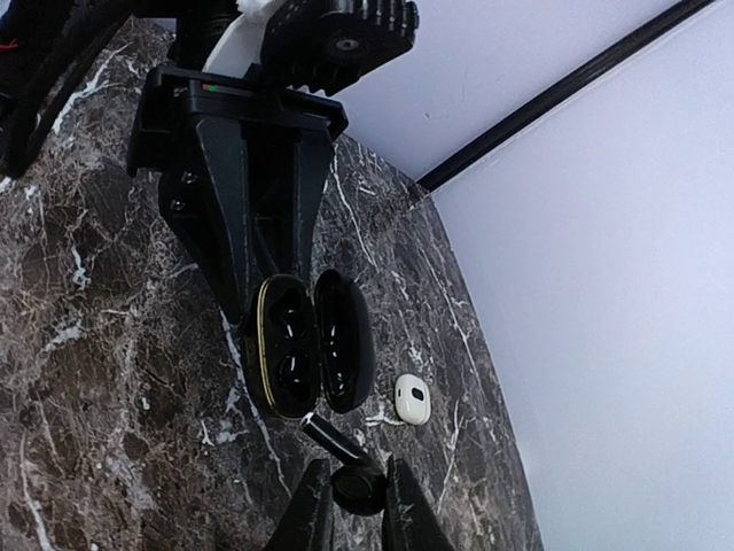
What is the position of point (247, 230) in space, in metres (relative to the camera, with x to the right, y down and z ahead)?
(-0.041, -0.017, 0.143)

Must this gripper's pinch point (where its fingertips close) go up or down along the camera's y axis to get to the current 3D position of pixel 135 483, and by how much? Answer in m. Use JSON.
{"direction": "down", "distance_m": 0.068}

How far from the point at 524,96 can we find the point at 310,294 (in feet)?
2.53

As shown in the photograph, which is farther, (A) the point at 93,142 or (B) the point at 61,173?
(A) the point at 93,142

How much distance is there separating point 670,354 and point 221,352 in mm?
617

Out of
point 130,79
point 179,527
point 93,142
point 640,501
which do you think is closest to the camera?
point 179,527

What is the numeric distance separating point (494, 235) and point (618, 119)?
0.35m

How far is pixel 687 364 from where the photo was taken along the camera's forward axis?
441mm

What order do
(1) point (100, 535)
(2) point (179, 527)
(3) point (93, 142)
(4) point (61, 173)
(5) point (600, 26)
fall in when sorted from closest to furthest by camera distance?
(1) point (100, 535), (2) point (179, 527), (4) point (61, 173), (3) point (93, 142), (5) point (600, 26)

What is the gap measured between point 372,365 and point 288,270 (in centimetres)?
5.2

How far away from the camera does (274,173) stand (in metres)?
0.17

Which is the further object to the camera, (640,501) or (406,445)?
(640,501)

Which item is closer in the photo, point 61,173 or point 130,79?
point 61,173

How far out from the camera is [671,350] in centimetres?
46.5

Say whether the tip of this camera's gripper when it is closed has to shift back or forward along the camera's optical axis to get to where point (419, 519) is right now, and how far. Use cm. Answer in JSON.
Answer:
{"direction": "back", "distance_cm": 2.9}

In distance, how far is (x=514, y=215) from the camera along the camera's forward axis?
717mm

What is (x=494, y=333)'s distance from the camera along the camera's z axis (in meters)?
0.68

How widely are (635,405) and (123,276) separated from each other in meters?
0.68

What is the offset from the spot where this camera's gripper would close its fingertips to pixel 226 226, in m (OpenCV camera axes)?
(-0.048, -0.070, 0.045)

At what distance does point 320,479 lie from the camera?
3.11 inches

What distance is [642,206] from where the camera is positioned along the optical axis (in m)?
0.54

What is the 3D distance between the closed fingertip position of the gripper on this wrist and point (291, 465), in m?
0.20

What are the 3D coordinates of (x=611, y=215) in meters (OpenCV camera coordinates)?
(0.447, -0.107, 0.582)

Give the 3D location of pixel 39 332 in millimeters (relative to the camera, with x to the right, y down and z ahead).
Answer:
(-187, 33, 179)

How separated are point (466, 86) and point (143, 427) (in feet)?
2.40

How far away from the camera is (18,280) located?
0.18m

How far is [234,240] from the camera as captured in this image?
14.0 centimetres
